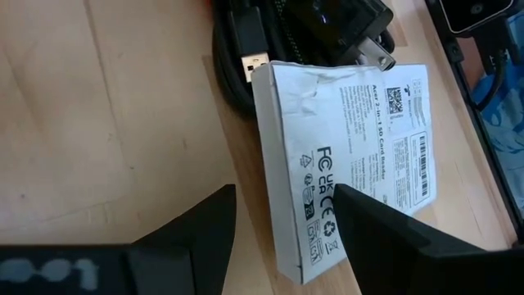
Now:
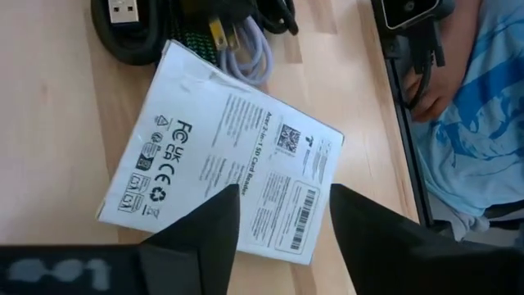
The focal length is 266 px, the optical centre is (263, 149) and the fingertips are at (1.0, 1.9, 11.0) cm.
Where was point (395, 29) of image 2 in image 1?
[460, 33]
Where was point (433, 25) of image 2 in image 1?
[504, 22]
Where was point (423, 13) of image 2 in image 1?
[494, 14]
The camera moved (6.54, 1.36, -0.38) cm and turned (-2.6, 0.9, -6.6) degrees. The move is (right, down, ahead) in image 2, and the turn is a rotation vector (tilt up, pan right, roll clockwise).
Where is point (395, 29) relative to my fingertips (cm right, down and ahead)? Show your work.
Same point in image 1: (460, 33)
Lens distortion: small
With the camera's turn undone = (460, 33) rotated by (2.6, -0.9, 6.6) degrees = (470, 43)
Disparity in x = 470 - 395 = 75 px
Pixels from centre = 470 - 263 = 207 px
Depth = (focal length · move right - pixels from centre · move ahead) / disparity = (266 · 6.54 - 207 · (-0.38)) / 75 = (1739.64 - (-78.66)) / 75 = 1818.3 / 75 = 24.2 cm
Right of the camera ≈ 12.1 cm
Down from the camera ≈ -11.1 cm
From the fingertips = (right, down, depth) - fingertips = (12.1, -11.1, 24.2) - (1.0, 1.9, 11.0) = (11.1, -13.0, 13.2) cm
Would closing now pinch that exact spot? no
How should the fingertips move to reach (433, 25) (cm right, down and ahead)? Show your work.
Same point in image 1: (504, 22)
Lens distortion: small
With the camera's turn undone = (504, 22) rotated by (2.6, -0.9, 6.6) degrees = (515, 38)
Disparity in x = 515 - 433 = 82 px
Pixels from centre = 515 - 263 = 252 px
Depth = (focal length · move right - pixels from centre · move ahead) / disparity = (266 · 6.54 - 252 · (-0.38)) / 82 = (1739.64 - (-95.76)) / 82 = 1835.4 / 82 = 22.4 cm
Right of the camera ≈ 14.5 cm
Down from the camera ≈ -10.6 cm
From the fingertips = (right, down, depth) - fingertips = (14.5, -10.6, 22.4) - (1.0, 1.9, 11.0) = (13.5, -12.5, 11.4) cm
Would closing now pinch that exact spot? no
